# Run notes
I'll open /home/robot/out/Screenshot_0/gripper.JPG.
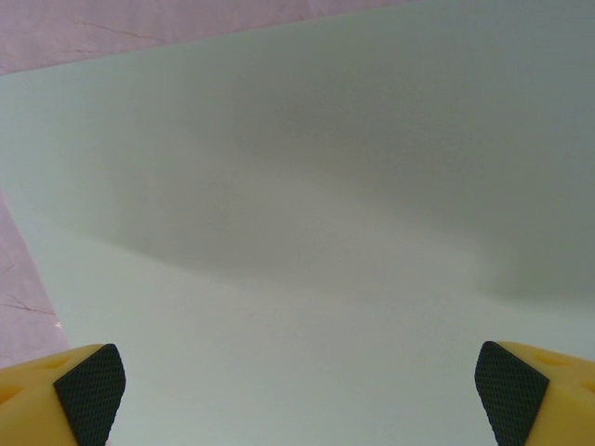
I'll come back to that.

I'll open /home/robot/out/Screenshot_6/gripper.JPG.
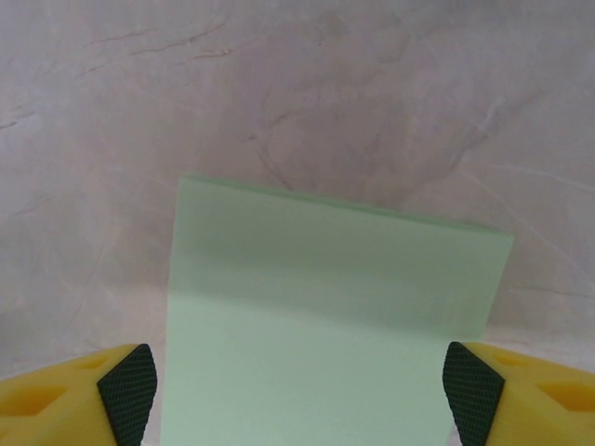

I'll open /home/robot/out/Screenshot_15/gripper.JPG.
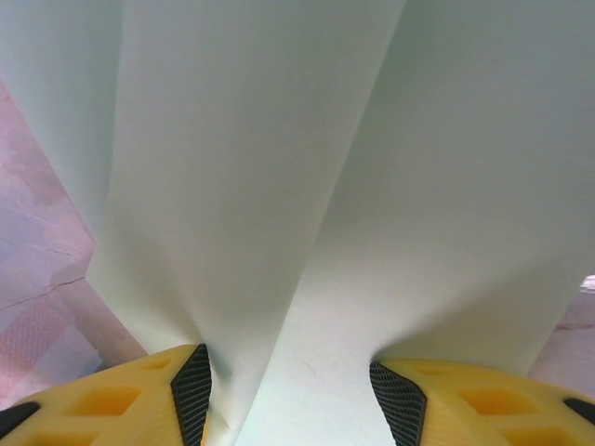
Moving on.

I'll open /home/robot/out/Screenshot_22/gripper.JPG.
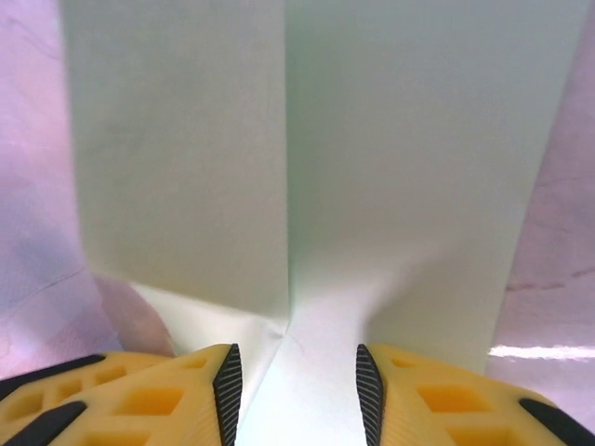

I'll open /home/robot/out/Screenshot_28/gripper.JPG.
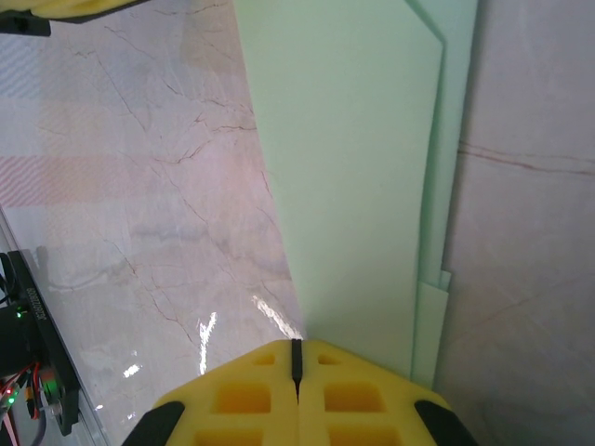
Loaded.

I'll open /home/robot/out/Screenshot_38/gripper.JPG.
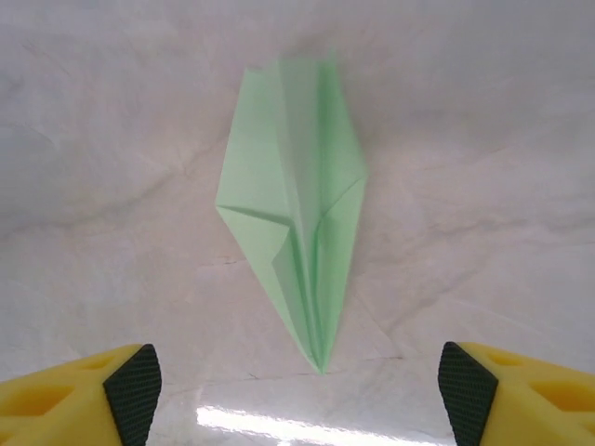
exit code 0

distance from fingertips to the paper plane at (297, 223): 156 mm
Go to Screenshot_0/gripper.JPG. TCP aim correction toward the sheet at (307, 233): 3 mm right, 22 mm up
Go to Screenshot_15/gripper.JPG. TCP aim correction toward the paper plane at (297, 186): 1 mm left, 55 mm up
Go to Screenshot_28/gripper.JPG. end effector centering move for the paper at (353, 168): 11 mm right, 50 mm up
